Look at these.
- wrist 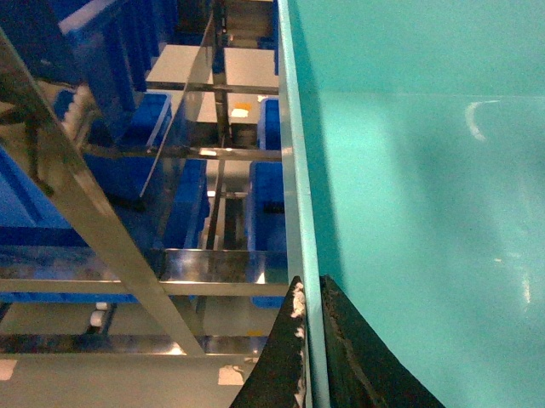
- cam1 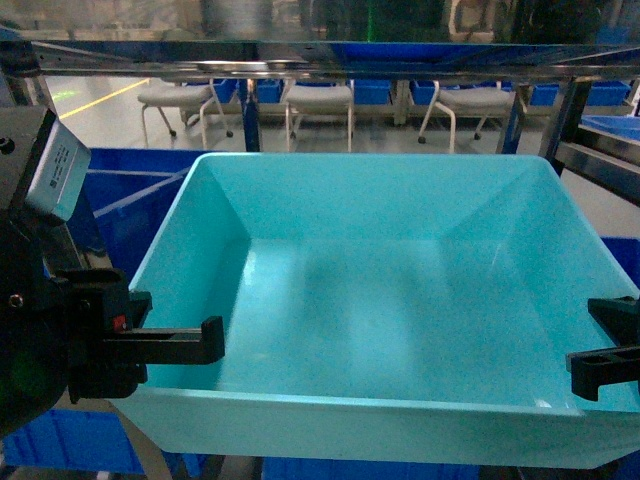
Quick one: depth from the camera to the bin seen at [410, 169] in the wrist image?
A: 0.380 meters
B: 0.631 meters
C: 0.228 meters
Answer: C
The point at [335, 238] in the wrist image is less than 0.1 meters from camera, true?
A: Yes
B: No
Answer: B
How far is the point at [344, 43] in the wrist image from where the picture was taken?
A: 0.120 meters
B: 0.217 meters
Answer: B
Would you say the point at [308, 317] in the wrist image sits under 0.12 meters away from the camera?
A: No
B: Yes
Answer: B
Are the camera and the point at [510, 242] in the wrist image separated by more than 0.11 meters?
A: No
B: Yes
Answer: B
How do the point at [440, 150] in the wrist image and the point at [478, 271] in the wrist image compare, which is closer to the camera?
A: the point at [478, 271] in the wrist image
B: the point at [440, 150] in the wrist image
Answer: A
